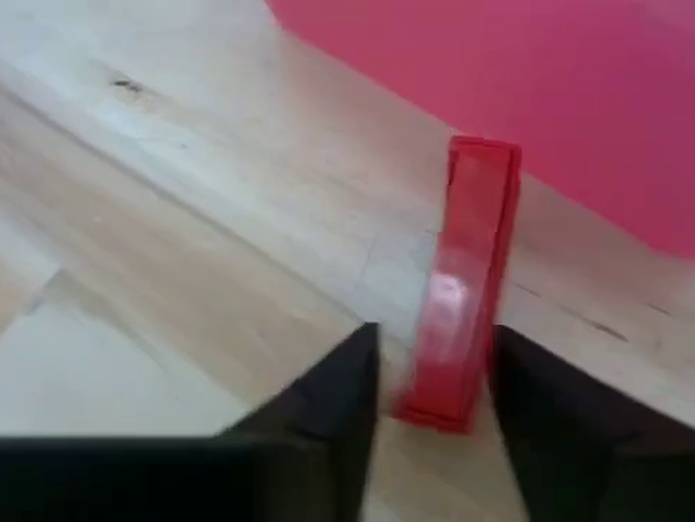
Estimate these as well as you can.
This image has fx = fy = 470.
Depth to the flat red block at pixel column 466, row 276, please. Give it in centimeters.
9.6 centimeters
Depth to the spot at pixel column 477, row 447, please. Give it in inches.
4.2 inches
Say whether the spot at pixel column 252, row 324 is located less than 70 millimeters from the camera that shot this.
No
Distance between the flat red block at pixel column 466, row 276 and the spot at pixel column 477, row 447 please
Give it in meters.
0.043 meters
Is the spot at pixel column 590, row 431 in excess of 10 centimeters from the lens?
No
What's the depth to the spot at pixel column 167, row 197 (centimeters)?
14.5 centimeters
